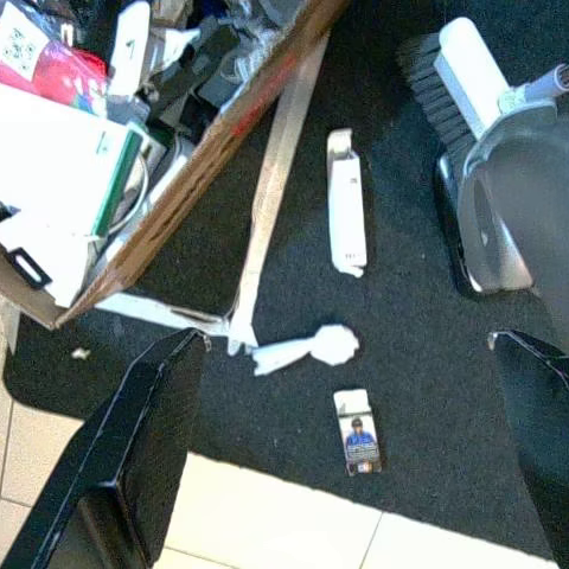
Prompt: Give me the longest visible dimension of the small card seen at <353, 409>. I need it in cm. Answer in JSON.
Response: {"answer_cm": 12.2}

Prompt: How much jaw opening does the small card seen at <353, 409> require (cm)? Answer in JSON.
Response: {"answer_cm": 4.7}

Prompt: Say the depth of the small card seen at <353, 409>. I need it in cm. Answer in JSON.
Response: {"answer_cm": 64.7}

